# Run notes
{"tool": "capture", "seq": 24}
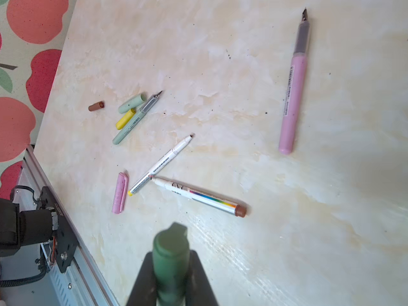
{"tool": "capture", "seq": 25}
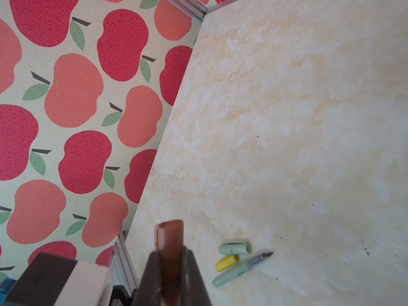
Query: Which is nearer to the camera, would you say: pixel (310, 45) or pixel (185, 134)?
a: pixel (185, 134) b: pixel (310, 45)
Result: b
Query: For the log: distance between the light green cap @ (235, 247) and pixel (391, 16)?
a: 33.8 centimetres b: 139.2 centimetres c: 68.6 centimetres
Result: a
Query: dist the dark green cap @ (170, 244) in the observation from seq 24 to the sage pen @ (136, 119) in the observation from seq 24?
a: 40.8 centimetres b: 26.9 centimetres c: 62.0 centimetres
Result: b
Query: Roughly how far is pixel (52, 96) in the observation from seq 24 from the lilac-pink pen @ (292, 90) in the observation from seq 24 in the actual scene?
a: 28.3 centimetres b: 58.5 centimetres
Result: b
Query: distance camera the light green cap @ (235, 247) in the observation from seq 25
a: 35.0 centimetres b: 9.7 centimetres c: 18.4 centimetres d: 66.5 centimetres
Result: a
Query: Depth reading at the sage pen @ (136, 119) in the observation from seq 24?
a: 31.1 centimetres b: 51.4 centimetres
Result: a
